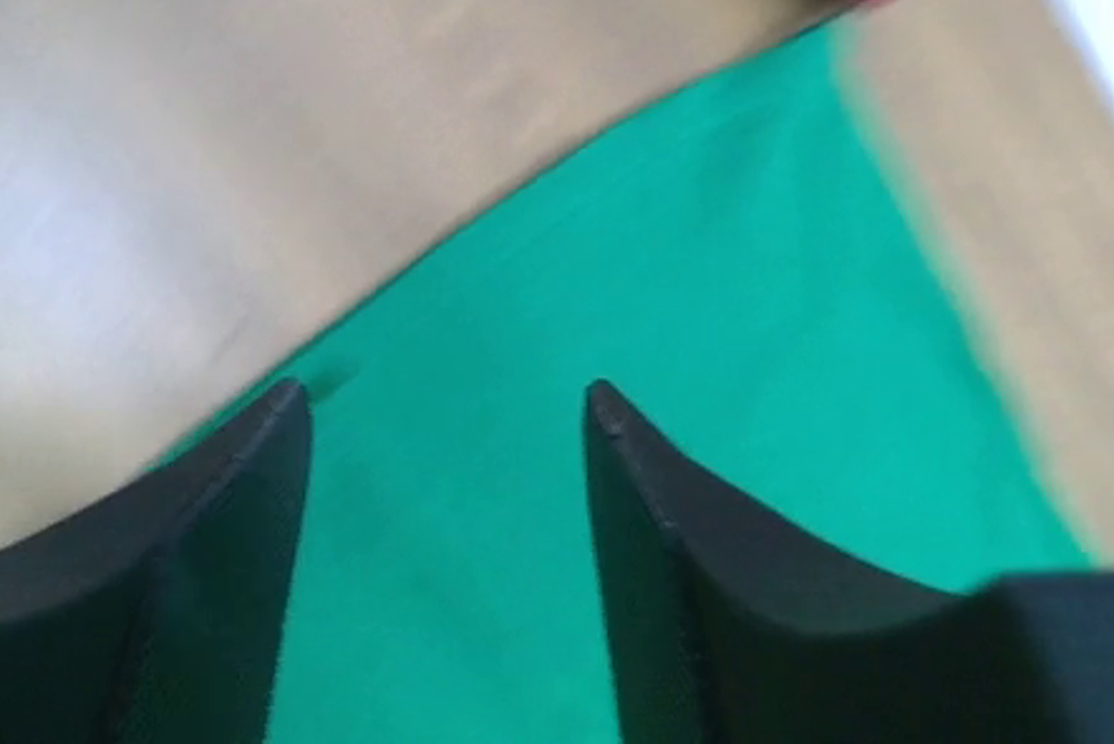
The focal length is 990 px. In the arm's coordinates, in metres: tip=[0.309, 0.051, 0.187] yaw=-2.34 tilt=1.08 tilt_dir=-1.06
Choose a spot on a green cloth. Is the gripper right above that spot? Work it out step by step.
Green cloth: pixel (719, 258)
Going straight down, the gripper lands at: (198, 409)
Error right in the picture ≈ 0.200 m
Error up in the picture ≈ 0.059 m
Picture right, in the arm's axes = (cos(yaw), sin(yaw)) = (cos(-2.34), sin(-2.34)) = (-0.696, -0.718)
Picture up, in the arm's axes = (-sin(yaw), cos(yaw)) = (0.718, -0.696)
Move = error right · picture right + error up · picture up = 0.200 · (-0.696, -0.718) + 0.059 · (0.718, -0.696) = (-0.097, -0.185) m
Target = tip + move = (0.309, 0.051) + (-0.097, -0.185) = (0.212, -0.134) m
Length of the move = √((-0.097)² + (-0.185)²) = 0.209 m
Lined up (within 0.02 m)? 0.209 ≥ 0.02, so no
